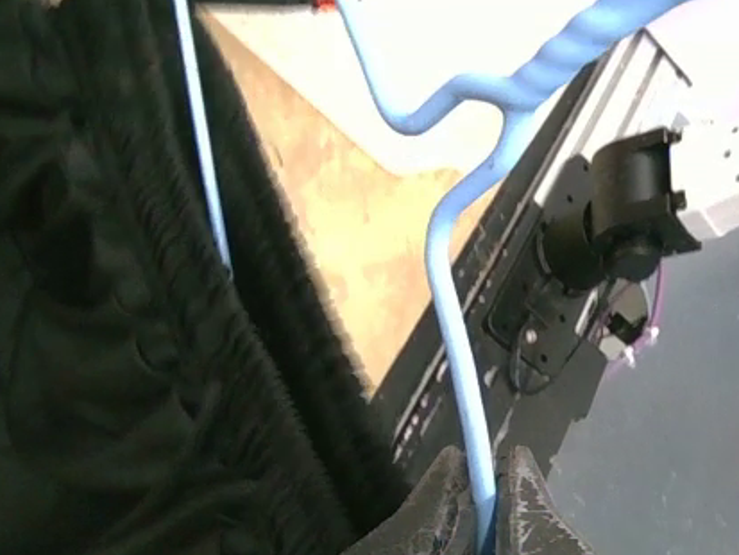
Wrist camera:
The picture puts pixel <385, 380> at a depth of 20.6 in.
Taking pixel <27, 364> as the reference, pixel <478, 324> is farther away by 5.6 in.
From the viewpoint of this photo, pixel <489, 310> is 22.1 in away.
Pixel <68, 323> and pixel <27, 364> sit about 1.1 in from each other.
